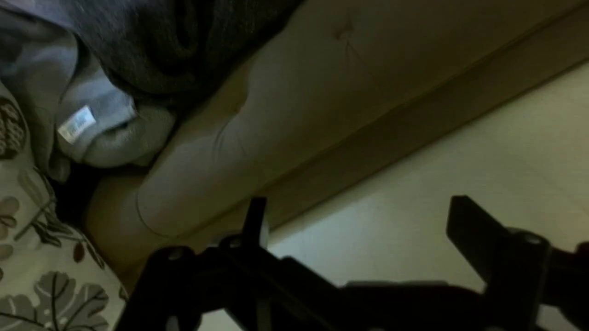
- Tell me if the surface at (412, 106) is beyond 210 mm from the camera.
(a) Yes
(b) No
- a
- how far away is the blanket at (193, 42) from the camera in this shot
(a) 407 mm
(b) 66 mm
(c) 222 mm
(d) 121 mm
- a
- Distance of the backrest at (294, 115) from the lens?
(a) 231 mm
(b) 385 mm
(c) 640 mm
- b
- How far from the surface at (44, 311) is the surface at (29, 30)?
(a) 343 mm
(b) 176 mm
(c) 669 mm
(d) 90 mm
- a
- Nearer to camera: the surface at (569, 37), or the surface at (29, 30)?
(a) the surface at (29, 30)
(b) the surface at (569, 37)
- b
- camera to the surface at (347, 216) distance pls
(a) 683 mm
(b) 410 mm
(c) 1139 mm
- b
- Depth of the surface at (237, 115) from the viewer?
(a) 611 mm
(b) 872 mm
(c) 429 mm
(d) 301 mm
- c
